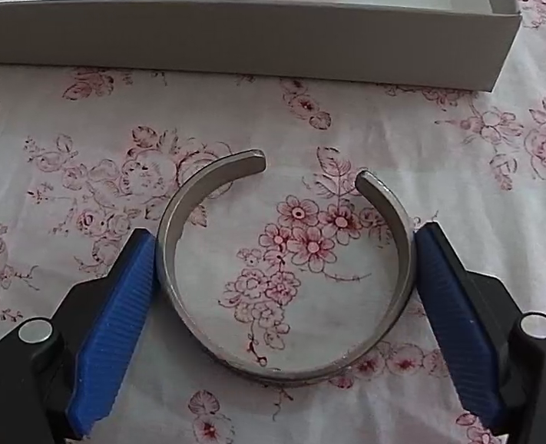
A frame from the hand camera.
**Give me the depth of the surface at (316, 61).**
143 millimetres

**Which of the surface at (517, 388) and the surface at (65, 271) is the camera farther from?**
the surface at (65, 271)

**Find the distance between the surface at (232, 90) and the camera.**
153 millimetres

